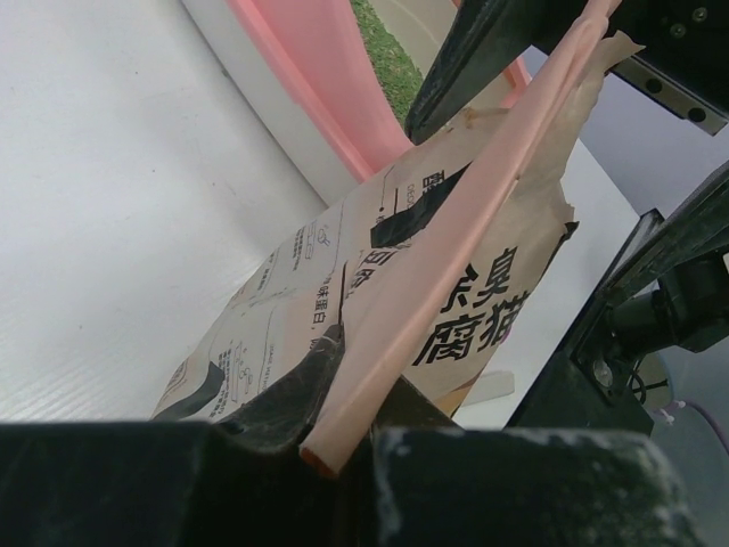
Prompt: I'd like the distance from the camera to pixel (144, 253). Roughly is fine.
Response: It's about 32 cm away.

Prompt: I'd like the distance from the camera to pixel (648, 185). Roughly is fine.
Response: It's about 76 cm away.

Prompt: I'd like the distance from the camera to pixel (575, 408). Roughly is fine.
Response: It's about 48 cm away.

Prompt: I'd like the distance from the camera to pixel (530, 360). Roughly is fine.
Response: It's about 48 cm away.

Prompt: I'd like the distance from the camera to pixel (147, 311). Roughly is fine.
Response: It's about 31 cm away.

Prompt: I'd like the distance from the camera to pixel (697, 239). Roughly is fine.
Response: It's about 15 cm away.

